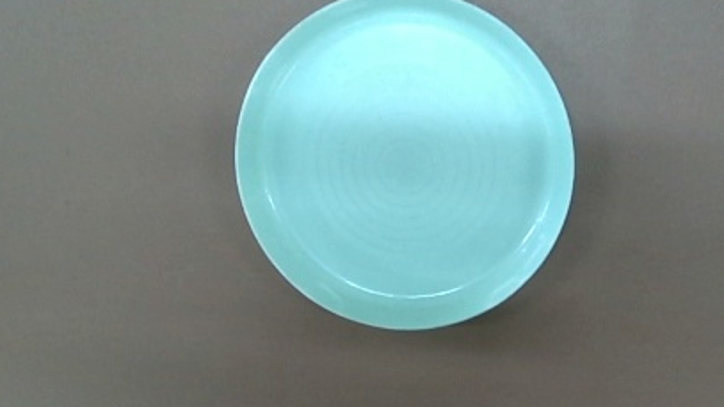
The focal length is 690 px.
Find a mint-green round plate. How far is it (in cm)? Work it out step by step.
Location: (404, 144)
Opposite edges: (235, 159), (573, 159)
Apparent size = 573 - 235 = 338 px
Actual size: about 18.8 cm
Distance = focal length * actual size / apparent size = 690 * 18.8 / 338 = 38.4 cm
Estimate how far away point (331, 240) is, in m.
0.411
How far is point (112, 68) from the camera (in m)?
0.390
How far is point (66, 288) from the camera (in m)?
0.440
